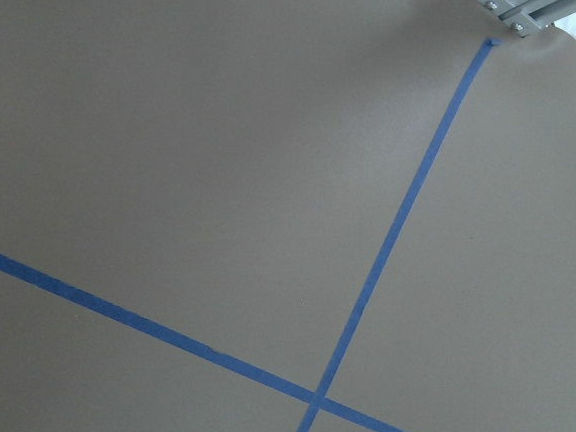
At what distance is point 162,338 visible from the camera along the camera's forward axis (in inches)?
13.56

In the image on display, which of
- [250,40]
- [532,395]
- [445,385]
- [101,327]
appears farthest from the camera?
[532,395]

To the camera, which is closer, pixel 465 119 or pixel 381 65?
pixel 381 65

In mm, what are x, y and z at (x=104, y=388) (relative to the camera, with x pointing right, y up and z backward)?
(-131, -123, -332)

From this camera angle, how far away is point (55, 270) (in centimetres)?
32.2

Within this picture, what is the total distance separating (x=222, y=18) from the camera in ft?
1.16

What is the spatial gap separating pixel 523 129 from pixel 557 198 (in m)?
0.08

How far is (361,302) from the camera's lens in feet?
1.29

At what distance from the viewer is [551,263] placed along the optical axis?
455mm

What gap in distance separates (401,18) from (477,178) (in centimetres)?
15.6

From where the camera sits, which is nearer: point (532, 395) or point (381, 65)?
point (381, 65)

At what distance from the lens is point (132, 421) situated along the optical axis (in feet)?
1.11

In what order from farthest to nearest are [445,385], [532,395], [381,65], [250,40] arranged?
[532,395] → [445,385] → [381,65] → [250,40]

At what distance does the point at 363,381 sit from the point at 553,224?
24.1 centimetres

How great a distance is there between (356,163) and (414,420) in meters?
0.23

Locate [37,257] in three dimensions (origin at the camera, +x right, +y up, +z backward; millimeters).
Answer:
(-171, -28, -318)

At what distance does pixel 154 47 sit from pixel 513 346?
0.41 meters

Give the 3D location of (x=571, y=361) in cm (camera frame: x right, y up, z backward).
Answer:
(28.2, -14.4, -46.5)

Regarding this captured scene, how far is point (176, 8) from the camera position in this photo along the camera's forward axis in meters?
0.34

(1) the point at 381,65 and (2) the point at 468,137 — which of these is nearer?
(1) the point at 381,65

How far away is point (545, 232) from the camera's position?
45.1 cm

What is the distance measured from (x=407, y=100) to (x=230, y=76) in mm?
153

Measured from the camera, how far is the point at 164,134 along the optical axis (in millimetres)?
343
